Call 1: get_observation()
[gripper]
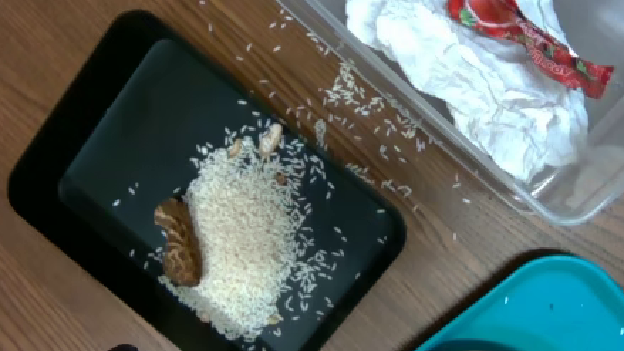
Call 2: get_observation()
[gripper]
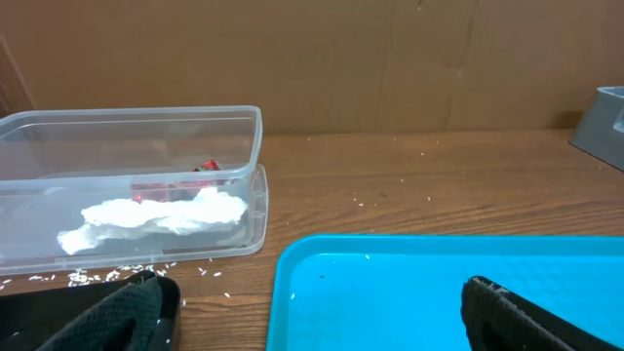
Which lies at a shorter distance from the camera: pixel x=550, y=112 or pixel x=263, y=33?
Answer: Of pixel x=550, y=112 and pixel x=263, y=33, the one in front from the camera's view is pixel x=263, y=33.
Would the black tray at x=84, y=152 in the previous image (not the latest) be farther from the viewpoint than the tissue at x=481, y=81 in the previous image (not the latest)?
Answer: yes
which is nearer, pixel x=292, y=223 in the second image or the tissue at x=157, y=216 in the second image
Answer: Comparing pixel x=292, y=223 in the second image and the tissue at x=157, y=216 in the second image, the smaller distance from the camera belongs to the tissue at x=157, y=216 in the second image.
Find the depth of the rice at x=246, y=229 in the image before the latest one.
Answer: In camera coordinates, the rice at x=246, y=229 in the image before the latest one has a depth of 0.381 m.
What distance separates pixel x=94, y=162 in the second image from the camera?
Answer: From where the picture was taken, pixel x=94, y=162 in the second image is about 0.446 m away.
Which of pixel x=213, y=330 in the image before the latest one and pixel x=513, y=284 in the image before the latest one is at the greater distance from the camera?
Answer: In terms of distance to the camera, between pixel x=213, y=330 in the image before the latest one and pixel x=513, y=284 in the image before the latest one the larger belongs to pixel x=213, y=330 in the image before the latest one.
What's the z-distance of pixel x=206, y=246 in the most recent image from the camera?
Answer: Pixel x=206, y=246 in the most recent image has a depth from the camera of 0.327 m.
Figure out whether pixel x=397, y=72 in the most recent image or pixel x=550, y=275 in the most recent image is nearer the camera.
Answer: Of pixel x=550, y=275 in the most recent image and pixel x=397, y=72 in the most recent image, the lower depth value goes to pixel x=550, y=275 in the most recent image.
